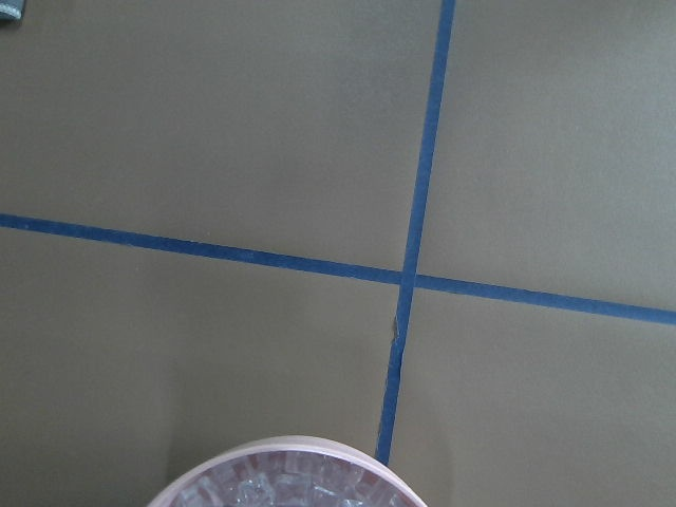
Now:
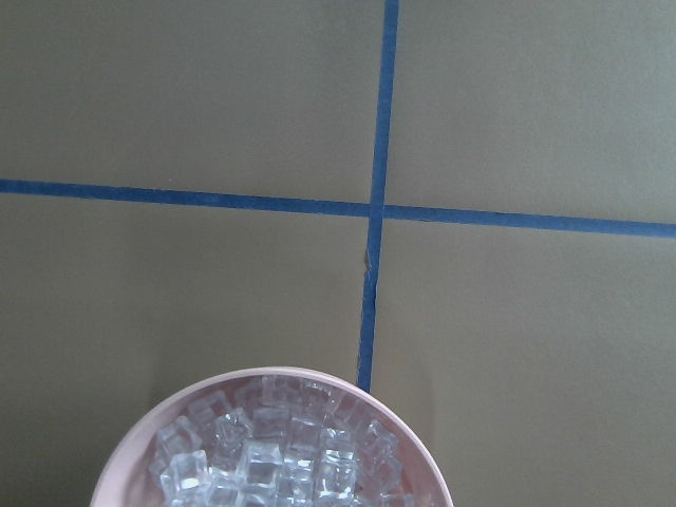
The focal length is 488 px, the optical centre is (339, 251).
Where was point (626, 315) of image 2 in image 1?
[649, 402]
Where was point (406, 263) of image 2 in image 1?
[433, 333]
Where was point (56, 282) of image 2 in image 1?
[87, 325]
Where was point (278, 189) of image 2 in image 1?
[313, 251]
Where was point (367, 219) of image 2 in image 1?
[398, 286]
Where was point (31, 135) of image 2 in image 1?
[76, 180]
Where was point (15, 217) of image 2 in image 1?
[53, 258]
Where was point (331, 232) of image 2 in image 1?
[361, 297]
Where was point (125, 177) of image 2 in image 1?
[164, 228]
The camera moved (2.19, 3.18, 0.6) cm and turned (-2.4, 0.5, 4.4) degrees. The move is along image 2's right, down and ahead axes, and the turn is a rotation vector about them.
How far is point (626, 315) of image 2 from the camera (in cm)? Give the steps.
Same point in image 1: (649, 402)
Lens distortion: small
Corrected for the turn = (649, 402) rotated by (2.4, -0.5, -4.4) degrees = (649, 356)
Shift in y = 356 − 315 = 41 px
Pixels from centre = 356 − 251 = 105 px
Depth = (focal length × move down − pixels from centre × move ahead) / shift = (488 × 3.18 − 105 × 0.6) / 41 = (1551.84 − 63) / 41 = 1488.84 / 41 = 36.3 cm
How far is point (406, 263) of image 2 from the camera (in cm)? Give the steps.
Same point in image 1: (433, 333)
Lens distortion: small
Corrected for the turn = (433, 333) rotated by (2.4, -0.5, -4.4) degrees = (433, 305)
Shift in y = 305 − 263 = 42 px
Pixels from centre = 305 − 251 = 54 px
Depth = (focal length × move down − pixels from centre × move ahead) / shift = (488 × 3.18 − 54 × 0.6) / 42 = (1551.84 − 32.4) / 42 = 1519.44 / 42 = 36.2 cm
